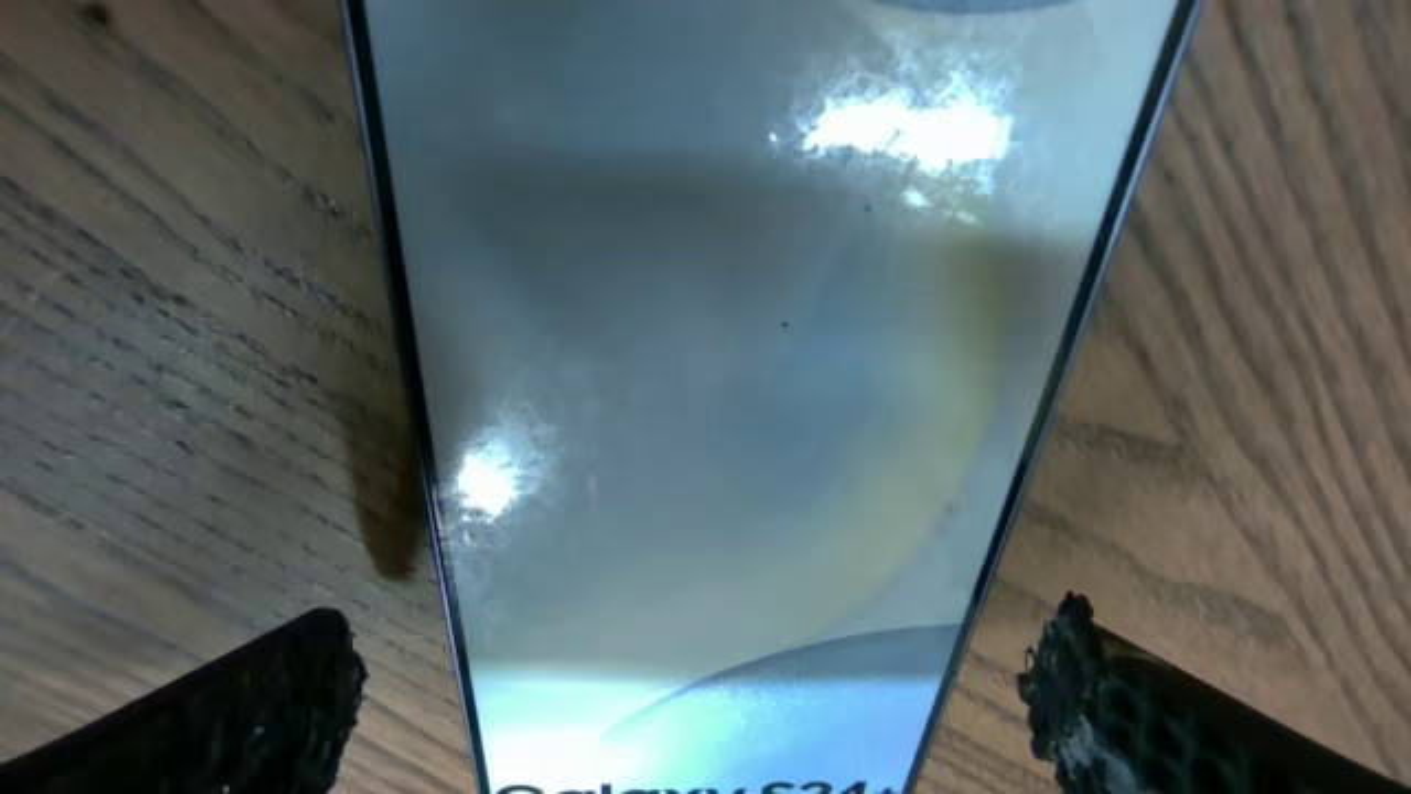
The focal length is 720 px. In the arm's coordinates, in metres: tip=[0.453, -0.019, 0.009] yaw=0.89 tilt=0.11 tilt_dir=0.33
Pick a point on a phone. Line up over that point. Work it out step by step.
Phone: at (752, 210)
Where the gripper would land: (695, 604)
Gap right in the image ≈ 0.006 m
Gap up in the image ≈ 0.056 m
Image right, in the arm's axes = (cos(yaw), sin(yaw)) = (cos(0.89), sin(0.89)) = (0.629, 0.777)
Image up, in the arm's axes = (-sin(yaw), cos(yaw)) = (-0.777, 0.629)
Move = gap right × image right + gap up × image up = 0.006 × (0.629, 0.777) + 0.056 × (-0.777, 0.629) = (-0.040, 0.040) m
Goal = tip + move = (0.453, -0.019) + (-0.040, 0.040) = (0.413, 0.021) m
Length of the move = √((-0.040)² + 0.040²) = 0.057 m
Lined up before moving (within 0.02 m)? 0.057 ≥ 0.02, so no
